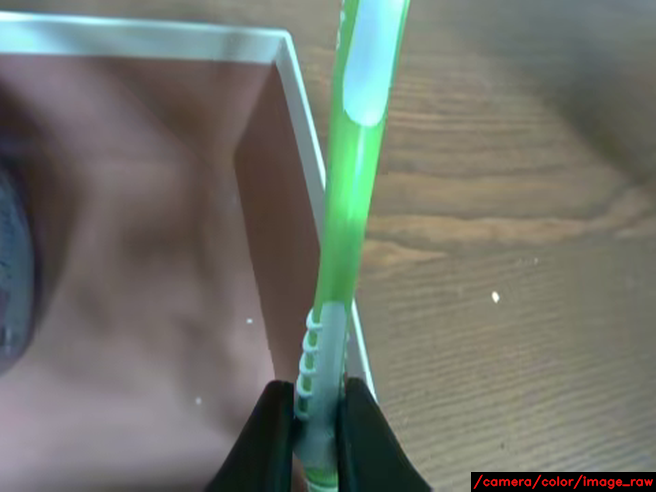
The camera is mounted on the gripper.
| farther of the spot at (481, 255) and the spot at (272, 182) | The spot at (481, 255) |
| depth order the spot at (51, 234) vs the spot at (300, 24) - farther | The spot at (300, 24) |
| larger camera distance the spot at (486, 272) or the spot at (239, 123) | The spot at (486, 272) |
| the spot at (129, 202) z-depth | 19cm |
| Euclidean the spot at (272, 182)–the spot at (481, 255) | 15cm |
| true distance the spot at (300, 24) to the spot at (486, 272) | 18cm |
